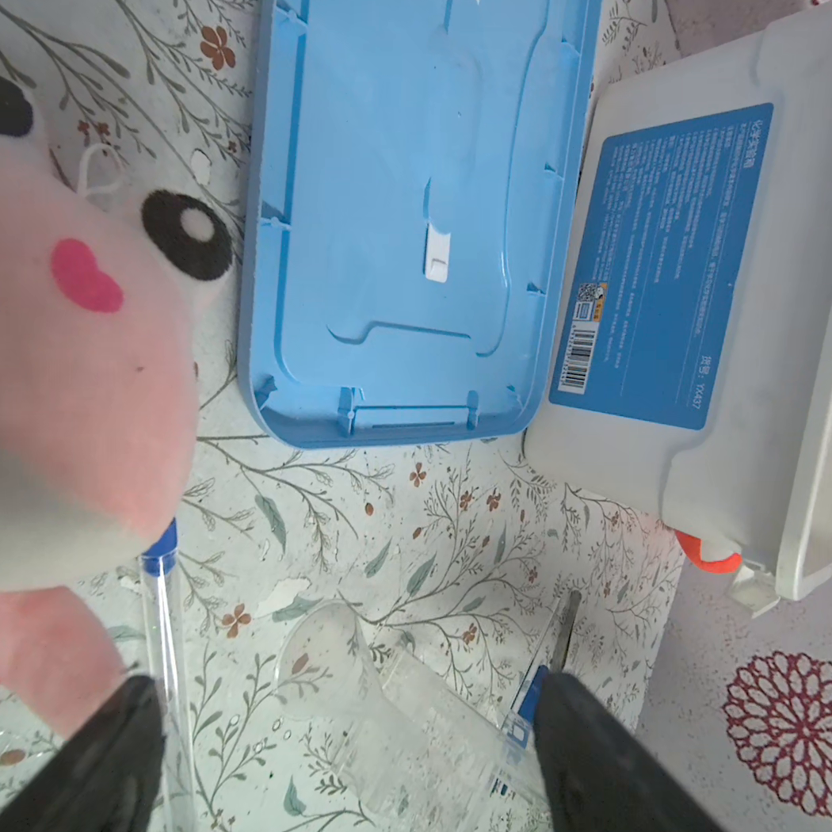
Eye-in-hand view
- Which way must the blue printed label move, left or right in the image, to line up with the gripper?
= left
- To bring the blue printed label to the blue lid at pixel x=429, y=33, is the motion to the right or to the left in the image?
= left
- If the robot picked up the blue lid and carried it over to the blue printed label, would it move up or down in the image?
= down
